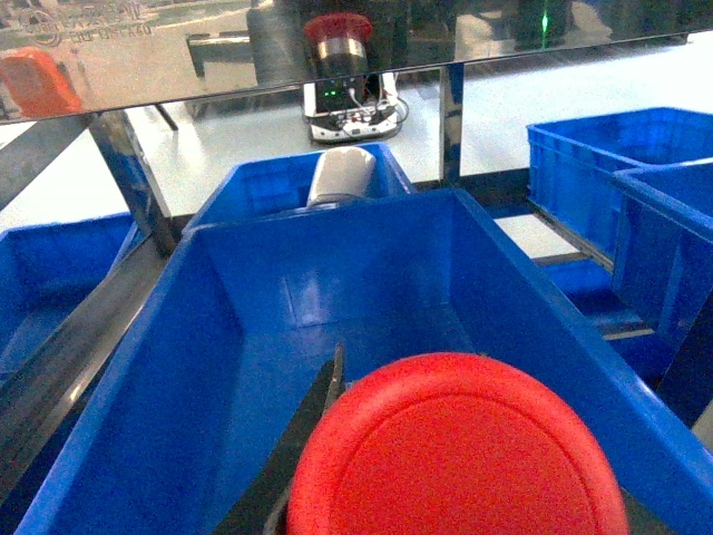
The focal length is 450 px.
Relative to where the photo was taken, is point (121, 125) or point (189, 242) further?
point (121, 125)

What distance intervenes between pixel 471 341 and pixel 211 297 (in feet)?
1.07

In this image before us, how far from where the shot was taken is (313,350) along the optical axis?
59.9 cm

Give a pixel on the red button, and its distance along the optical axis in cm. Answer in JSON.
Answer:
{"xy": [457, 445], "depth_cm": 6.0}

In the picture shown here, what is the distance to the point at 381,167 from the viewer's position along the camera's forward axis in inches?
35.14

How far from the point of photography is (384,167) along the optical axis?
86.3cm

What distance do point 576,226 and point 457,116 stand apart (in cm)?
31.9

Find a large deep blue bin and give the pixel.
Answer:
[196, 333]

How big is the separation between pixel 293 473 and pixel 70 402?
675 millimetres

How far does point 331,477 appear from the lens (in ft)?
0.22

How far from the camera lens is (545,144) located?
910 millimetres

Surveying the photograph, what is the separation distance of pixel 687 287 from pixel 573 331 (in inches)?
10.57

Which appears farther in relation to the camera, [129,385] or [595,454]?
[129,385]

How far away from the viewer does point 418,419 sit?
0.06 metres

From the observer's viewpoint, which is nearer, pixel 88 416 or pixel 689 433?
pixel 689 433

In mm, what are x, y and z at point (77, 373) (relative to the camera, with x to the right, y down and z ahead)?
(-414, 140, 641)

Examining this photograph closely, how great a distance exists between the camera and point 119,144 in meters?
0.87

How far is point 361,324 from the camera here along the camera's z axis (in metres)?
0.63

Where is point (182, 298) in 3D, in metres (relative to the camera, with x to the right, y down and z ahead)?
(-0.192, 0.023, 0.468)
